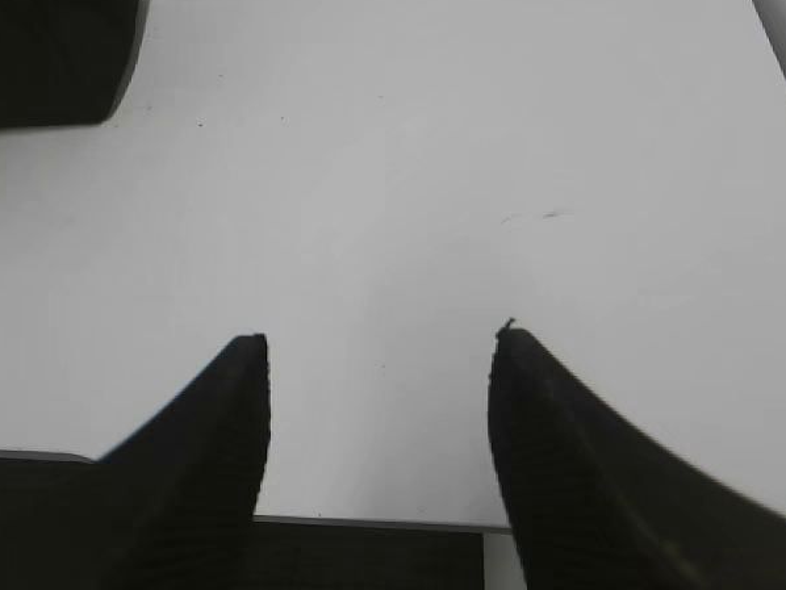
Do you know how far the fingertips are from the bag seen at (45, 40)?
roughly 14.1 inches
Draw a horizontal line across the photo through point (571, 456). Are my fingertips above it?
yes
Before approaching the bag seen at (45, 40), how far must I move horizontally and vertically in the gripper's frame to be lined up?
left: 7.5 inches / up: 1.1 inches
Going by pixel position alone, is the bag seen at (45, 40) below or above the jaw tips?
above
